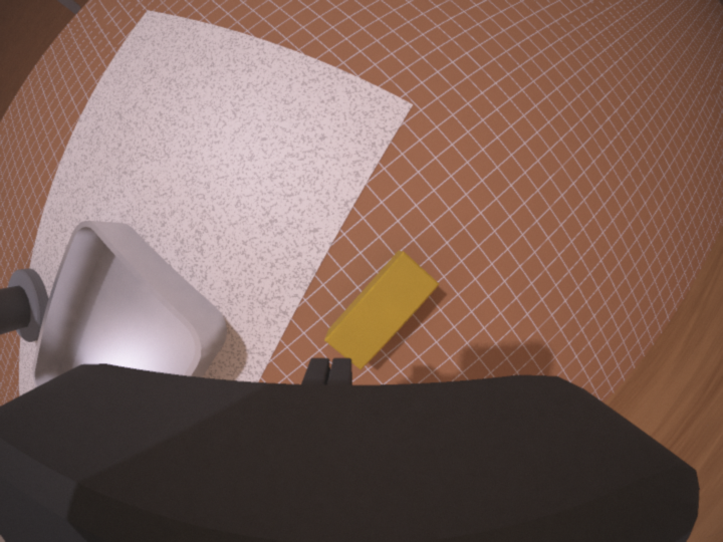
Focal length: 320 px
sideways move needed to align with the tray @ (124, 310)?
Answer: Roughly 21.5 cm to the left.
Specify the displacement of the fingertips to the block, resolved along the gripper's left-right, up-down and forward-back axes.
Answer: Travel 2.6 cm to the right, 0.0 cm up and 10.5 cm forward.
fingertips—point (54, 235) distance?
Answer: 36.7 cm from the fingertips.
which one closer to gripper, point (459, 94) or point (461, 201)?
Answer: Point (461, 201) is the nearer one.
